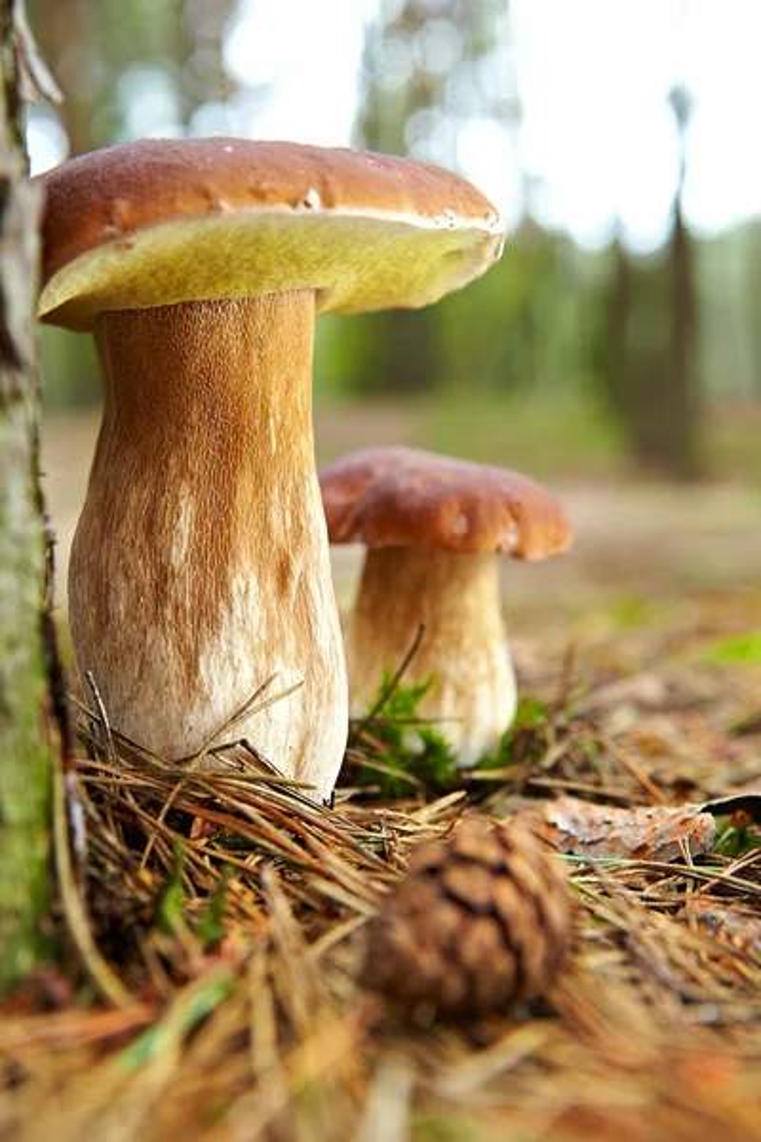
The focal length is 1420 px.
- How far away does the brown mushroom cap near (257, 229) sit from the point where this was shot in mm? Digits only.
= 292
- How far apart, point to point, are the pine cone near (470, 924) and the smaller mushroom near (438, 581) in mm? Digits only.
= 198
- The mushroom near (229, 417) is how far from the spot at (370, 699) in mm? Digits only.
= 127
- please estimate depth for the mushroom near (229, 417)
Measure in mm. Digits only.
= 335
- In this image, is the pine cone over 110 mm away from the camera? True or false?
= true
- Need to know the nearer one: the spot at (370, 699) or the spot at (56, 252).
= spot at (56, 252)
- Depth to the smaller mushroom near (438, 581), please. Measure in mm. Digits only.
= 440
